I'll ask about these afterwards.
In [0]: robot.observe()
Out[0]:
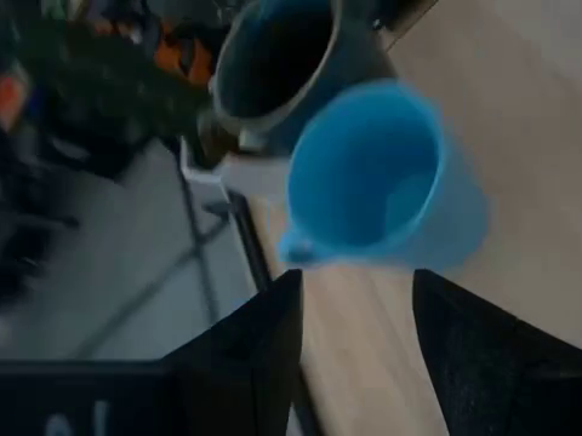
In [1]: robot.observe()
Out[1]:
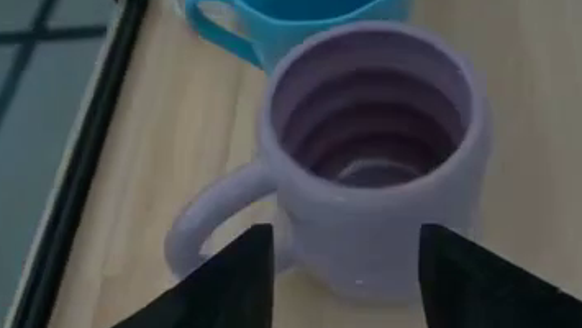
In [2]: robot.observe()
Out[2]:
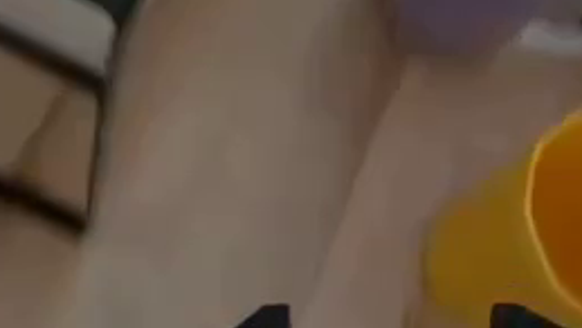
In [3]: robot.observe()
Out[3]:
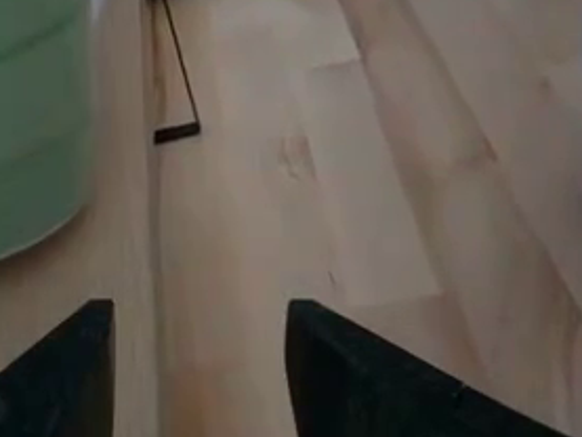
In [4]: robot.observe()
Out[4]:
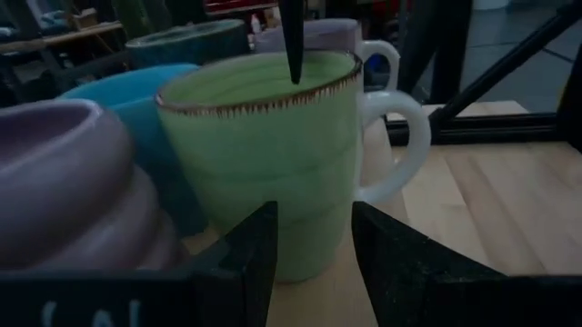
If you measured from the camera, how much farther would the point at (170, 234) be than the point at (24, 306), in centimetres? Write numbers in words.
nine centimetres

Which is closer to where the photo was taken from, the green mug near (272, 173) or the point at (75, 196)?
the point at (75, 196)

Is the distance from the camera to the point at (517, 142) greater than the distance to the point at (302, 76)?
yes

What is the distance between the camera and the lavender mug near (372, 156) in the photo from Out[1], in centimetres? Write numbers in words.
twenty-five centimetres

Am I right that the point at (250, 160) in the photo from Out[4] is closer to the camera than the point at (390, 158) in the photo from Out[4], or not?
yes

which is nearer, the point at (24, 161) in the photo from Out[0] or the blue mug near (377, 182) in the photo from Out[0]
the blue mug near (377, 182) in the photo from Out[0]

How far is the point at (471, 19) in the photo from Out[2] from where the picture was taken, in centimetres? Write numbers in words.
thirty-five centimetres

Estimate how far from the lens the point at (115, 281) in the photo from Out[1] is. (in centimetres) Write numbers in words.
forty-five centimetres

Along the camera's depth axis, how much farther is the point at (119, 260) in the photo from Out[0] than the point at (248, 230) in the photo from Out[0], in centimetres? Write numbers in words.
two hundred twenty-five centimetres

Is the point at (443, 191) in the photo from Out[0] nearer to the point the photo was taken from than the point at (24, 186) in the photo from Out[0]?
yes

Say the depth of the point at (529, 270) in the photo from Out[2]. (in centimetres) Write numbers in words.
twenty-seven centimetres

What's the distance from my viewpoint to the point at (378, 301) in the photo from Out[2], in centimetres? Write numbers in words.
thirty-five centimetres

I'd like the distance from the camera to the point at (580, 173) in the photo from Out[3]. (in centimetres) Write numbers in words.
thirty-eight centimetres

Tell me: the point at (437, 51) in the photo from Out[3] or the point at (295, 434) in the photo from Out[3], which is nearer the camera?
the point at (295, 434) in the photo from Out[3]

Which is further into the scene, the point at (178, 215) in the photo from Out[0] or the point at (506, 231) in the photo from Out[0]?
the point at (178, 215) in the photo from Out[0]

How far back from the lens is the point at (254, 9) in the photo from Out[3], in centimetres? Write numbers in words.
fifty-two centimetres

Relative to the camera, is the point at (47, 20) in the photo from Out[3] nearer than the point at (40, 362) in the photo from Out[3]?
no

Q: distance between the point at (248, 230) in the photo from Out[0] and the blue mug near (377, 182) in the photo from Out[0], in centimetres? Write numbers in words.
thirty-six centimetres

